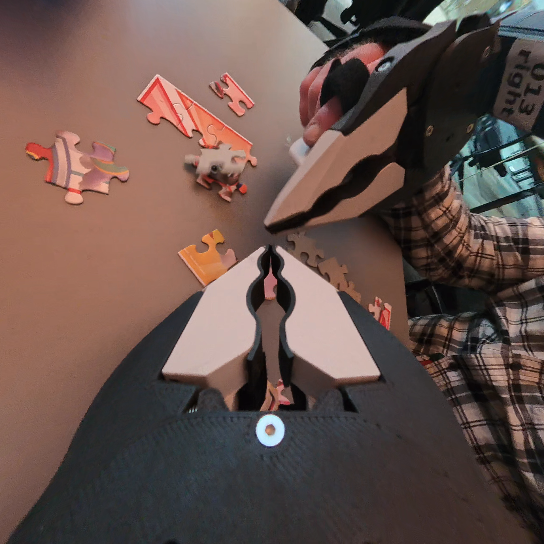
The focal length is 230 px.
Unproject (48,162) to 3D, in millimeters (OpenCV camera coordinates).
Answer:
(-144, -70, 147)

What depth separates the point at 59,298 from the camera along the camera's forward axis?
0.443 ft

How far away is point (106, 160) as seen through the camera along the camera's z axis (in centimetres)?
16.3

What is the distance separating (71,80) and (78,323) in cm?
17.3

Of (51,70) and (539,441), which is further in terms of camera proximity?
(539,441)

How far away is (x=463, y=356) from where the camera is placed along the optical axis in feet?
1.072

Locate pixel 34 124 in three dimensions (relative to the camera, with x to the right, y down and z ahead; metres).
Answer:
(-0.153, -0.095, 0.147)

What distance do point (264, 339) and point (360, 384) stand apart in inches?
5.59

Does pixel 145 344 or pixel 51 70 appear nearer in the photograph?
pixel 145 344

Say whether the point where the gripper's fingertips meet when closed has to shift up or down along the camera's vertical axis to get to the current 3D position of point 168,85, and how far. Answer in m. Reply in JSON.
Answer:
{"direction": "up", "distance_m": 0.150}

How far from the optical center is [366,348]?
72 mm

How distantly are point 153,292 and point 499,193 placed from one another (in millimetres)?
4157

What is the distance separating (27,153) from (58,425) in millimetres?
162

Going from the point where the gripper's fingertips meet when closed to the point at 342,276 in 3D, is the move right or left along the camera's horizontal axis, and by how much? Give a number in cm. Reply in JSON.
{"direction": "right", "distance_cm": 8.3}

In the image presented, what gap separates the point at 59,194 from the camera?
0.480 ft

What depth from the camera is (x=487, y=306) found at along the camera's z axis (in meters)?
0.366

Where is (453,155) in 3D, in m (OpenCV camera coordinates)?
(0.130, -0.084, 0.164)

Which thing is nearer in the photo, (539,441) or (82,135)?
(82,135)

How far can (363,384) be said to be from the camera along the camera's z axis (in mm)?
62

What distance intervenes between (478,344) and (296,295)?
39.6 centimetres

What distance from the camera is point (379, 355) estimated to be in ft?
0.227

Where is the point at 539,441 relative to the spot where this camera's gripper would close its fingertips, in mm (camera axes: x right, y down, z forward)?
(297, 204, 102)

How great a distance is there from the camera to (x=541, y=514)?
26.4 cm

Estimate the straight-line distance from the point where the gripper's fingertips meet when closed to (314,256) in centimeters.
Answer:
11.0

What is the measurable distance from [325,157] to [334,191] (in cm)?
3.0

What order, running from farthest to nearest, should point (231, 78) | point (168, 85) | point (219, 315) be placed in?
point (231, 78) > point (168, 85) > point (219, 315)

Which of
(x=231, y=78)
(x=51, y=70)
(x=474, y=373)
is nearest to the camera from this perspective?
(x=51, y=70)
